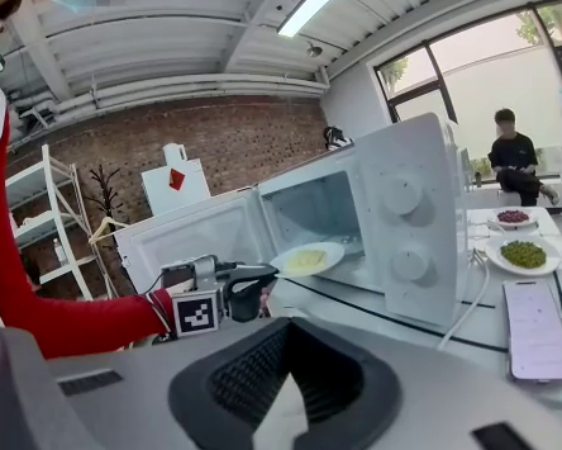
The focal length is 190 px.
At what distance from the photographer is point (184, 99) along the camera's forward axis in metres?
1.972

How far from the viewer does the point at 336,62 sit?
2460 millimetres

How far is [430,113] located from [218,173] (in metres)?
2.330

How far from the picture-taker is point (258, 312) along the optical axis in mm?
299

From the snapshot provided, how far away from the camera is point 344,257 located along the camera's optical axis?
0.370 meters

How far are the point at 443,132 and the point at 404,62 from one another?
10.934ft

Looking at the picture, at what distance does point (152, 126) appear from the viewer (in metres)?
1.809

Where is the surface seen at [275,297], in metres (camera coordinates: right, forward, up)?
(-0.014, 0.426, -0.167)

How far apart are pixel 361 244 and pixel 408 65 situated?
3233 mm

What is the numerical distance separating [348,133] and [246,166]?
6.089 feet

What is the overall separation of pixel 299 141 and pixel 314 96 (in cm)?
101.9

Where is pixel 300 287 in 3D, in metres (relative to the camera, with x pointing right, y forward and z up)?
(0.044, 0.416, -0.140)

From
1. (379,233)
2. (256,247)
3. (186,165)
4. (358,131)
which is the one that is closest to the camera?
(379,233)

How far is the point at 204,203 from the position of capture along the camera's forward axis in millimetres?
421

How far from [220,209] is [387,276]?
369 mm

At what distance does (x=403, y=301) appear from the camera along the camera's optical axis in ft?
0.664

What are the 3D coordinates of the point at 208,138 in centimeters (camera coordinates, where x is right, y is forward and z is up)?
(-89.0, 214.4, 104.6)

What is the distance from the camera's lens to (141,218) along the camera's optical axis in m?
1.771

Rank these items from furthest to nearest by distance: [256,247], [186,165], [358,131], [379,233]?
[358,131] → [186,165] → [256,247] → [379,233]

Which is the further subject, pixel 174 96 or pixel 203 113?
pixel 203 113

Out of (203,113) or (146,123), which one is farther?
(203,113)

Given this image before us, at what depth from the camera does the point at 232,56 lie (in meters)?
1.698

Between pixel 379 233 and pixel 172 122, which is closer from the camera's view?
pixel 379 233
